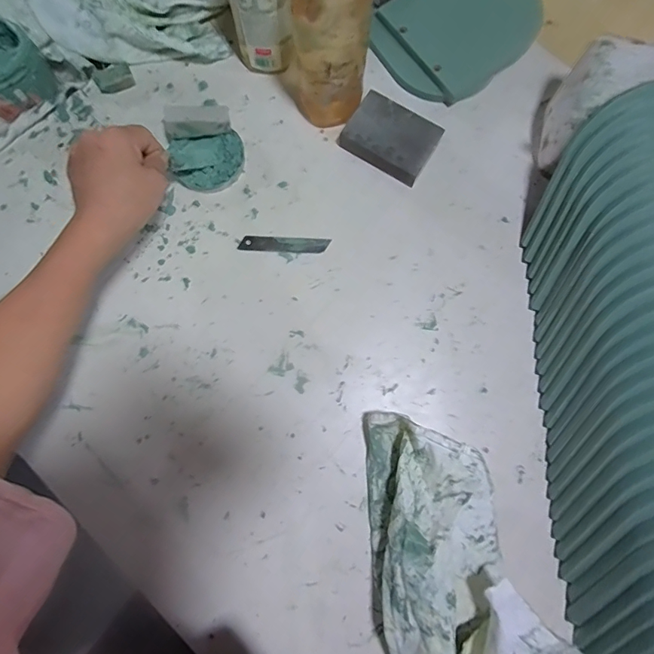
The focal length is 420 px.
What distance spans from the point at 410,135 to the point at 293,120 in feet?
0.465

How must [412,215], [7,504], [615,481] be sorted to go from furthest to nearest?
[412,215] → [615,481] → [7,504]

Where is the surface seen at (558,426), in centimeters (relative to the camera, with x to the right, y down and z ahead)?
(23.1, 9.9, 41.8)

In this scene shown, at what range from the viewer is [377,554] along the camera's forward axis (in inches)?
16.01

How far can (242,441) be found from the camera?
1.424 feet

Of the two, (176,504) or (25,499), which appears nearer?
(25,499)

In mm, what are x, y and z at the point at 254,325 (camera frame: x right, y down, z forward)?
(-79, -1, 457)

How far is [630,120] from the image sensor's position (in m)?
0.372

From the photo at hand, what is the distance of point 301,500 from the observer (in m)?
0.423

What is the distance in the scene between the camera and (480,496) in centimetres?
38.0

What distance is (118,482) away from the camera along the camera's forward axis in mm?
423

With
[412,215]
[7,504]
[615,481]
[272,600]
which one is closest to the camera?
[7,504]

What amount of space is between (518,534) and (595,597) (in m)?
0.075

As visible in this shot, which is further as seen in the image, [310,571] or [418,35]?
[418,35]

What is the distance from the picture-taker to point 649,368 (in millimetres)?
342

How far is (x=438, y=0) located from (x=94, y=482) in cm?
66.9

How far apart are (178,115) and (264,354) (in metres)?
0.273

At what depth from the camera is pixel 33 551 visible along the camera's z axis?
0.258 meters

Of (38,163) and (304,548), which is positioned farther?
(38,163)

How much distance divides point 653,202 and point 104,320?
53.5cm

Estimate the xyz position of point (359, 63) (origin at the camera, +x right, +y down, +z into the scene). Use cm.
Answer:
(3.3, -26.4, 42.2)

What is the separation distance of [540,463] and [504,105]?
0.417 m

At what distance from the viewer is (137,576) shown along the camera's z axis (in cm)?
40.4
